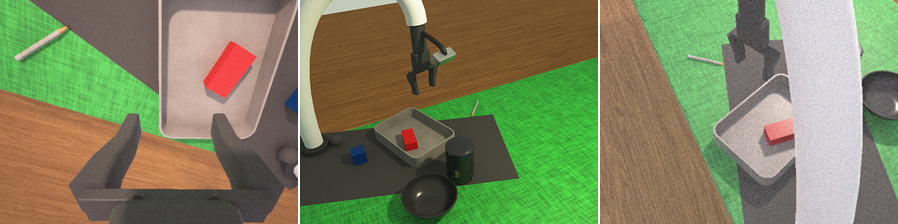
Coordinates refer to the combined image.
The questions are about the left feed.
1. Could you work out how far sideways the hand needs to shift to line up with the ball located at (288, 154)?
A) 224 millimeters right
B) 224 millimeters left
A) 224 millimeters right
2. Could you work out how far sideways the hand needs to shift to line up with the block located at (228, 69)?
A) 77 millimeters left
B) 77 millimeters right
B) 77 millimeters right
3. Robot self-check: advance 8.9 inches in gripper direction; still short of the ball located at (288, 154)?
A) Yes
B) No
B) No
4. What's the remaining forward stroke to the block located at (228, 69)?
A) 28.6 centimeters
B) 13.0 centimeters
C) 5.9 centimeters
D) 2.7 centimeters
B) 13.0 centimeters
